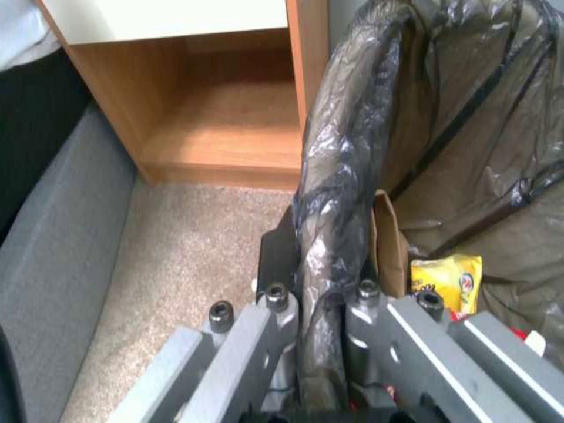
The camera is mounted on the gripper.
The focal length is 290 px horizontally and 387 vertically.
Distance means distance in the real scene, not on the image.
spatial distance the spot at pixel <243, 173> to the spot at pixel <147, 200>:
9.8 inches
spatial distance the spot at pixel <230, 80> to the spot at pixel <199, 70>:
3.8 inches
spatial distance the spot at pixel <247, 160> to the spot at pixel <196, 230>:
6.4 inches
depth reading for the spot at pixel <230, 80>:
27.9 inches
